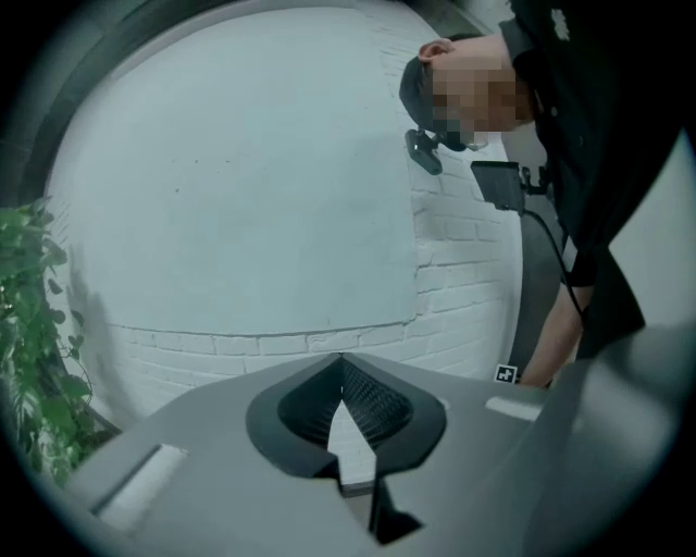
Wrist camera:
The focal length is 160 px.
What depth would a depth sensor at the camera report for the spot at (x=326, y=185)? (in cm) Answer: 32.3 cm.
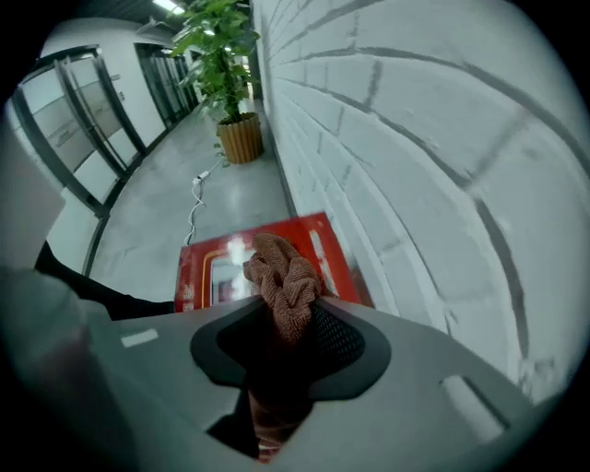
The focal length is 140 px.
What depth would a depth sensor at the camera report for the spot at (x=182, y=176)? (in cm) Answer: 116.3 cm.
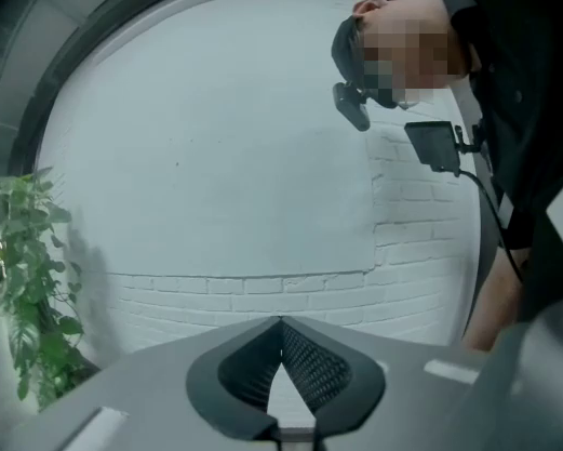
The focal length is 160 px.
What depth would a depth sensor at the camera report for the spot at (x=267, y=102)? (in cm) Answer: 43.4 cm.
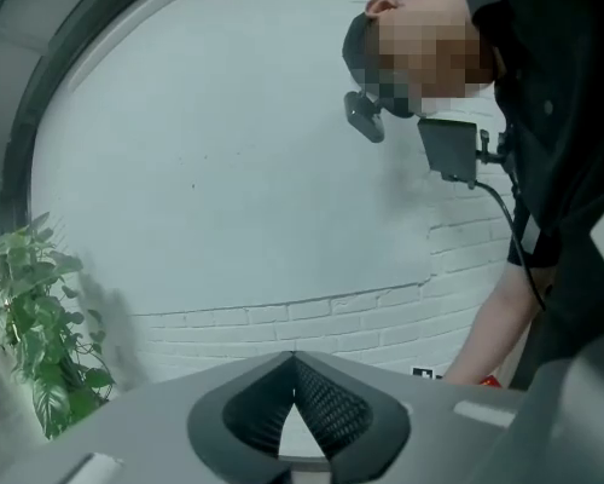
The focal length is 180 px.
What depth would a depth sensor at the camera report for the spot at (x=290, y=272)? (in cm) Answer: 44.5 cm.
